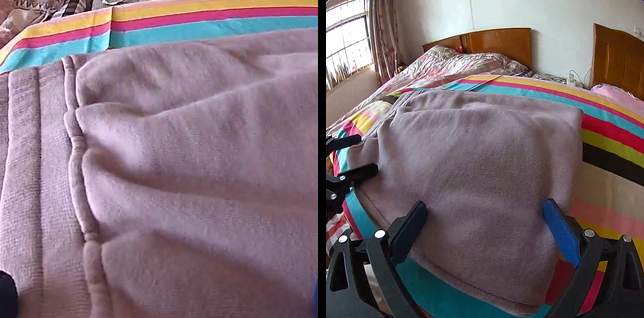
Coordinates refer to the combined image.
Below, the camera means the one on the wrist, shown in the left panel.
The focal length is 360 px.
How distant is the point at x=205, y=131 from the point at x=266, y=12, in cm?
35.6 cm
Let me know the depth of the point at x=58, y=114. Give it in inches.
7.1 in
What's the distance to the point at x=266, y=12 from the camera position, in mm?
437 mm
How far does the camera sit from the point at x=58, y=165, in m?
0.153 m
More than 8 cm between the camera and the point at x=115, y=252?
yes
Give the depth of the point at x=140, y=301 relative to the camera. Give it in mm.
101 mm
